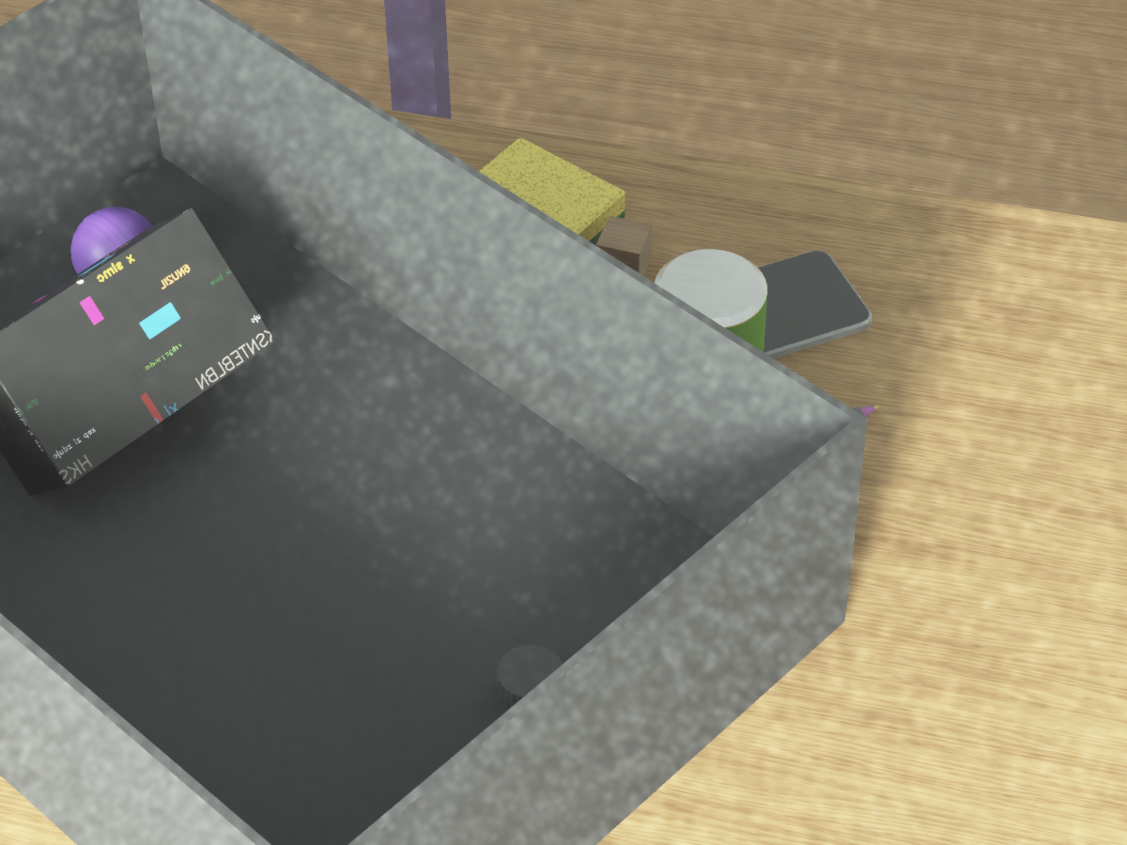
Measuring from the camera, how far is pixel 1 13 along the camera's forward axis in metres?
3.357

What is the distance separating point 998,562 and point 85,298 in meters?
0.557

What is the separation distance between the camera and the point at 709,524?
5.027 feet

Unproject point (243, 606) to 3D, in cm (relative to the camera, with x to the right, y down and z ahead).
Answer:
(-18.5, 10.7, 150.2)

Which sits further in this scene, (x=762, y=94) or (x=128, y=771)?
(x=762, y=94)

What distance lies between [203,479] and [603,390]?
249 mm

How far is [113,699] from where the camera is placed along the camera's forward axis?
1457 millimetres

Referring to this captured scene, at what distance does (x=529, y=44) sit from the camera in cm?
330.4

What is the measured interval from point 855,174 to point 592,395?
164.2 centimetres

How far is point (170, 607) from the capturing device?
1.502m

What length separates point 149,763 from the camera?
1.235m

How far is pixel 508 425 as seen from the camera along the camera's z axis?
1.599 meters

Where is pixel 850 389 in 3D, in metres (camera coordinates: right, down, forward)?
(0.179, -0.021, 1.622)

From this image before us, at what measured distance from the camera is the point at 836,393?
5.311 ft

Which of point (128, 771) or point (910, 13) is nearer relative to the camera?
point (128, 771)

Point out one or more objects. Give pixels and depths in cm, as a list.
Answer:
- cube (627,242): 167.2 cm

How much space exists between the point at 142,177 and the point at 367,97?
1497 millimetres

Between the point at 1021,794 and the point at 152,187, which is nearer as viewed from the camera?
the point at 1021,794
